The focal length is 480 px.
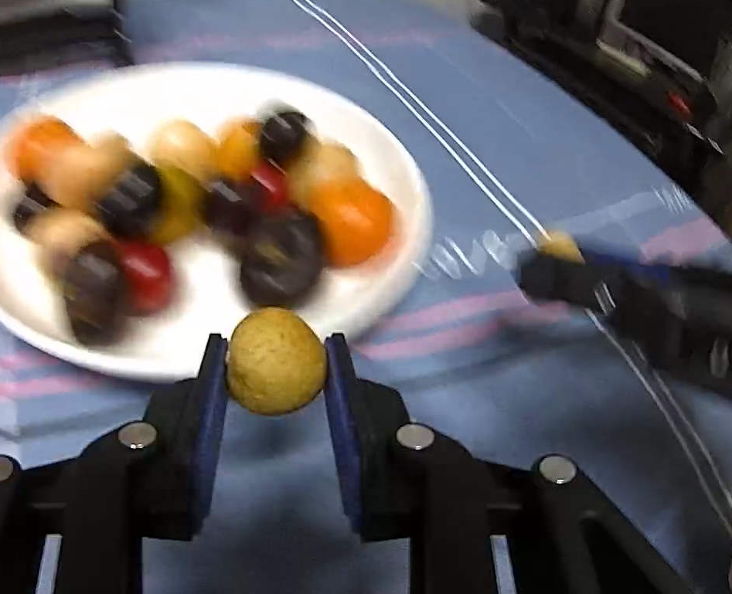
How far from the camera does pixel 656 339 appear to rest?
0.337 ft

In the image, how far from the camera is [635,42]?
3.892 feet

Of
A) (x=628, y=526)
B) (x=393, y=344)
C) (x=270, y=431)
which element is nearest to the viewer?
(x=628, y=526)

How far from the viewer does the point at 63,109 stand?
250 millimetres

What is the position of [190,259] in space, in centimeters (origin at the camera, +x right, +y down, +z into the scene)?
(-8.6, -1.7, 22.3)

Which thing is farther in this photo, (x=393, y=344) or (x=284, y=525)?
(x=393, y=344)

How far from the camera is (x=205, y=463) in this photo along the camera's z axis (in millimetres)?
82

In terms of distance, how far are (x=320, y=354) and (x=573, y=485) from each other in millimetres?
67

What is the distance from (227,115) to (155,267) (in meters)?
0.17

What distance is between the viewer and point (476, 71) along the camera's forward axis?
434 millimetres

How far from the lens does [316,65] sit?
382 millimetres

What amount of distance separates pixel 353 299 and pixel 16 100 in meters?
0.33

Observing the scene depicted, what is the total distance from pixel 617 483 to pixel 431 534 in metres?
0.18

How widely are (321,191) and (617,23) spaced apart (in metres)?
1.51

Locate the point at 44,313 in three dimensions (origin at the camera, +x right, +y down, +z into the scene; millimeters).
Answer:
(-138, 12, 173)

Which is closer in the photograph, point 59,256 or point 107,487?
point 107,487

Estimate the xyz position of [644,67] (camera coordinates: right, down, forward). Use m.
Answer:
(0.718, -0.512, 0.925)

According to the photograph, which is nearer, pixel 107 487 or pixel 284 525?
pixel 107 487

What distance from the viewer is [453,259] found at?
0.27 m

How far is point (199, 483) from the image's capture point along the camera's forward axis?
0.241ft

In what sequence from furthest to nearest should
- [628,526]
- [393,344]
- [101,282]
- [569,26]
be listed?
[569,26], [393,344], [101,282], [628,526]

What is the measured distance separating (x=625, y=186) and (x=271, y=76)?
30.2cm

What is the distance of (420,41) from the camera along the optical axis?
45.6cm
